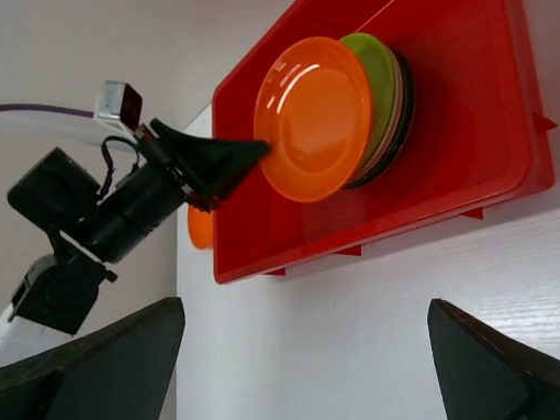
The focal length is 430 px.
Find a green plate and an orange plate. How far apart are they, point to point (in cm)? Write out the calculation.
Green plate: at (372, 53), depth ~ 40.1 cm
Orange plate: at (314, 99), depth ~ 42.2 cm
Gap across the image ~ 6.6 cm
Depth gap = 42.2 - 40.1 = 2.1 cm
Total distance = sqrt(gap across the image**2 + depth gap**2) = sqrt(6.6**2 + 2.1**2) = 6.9 cm
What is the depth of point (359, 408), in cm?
45.6
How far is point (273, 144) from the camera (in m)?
0.454
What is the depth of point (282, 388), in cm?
56.9
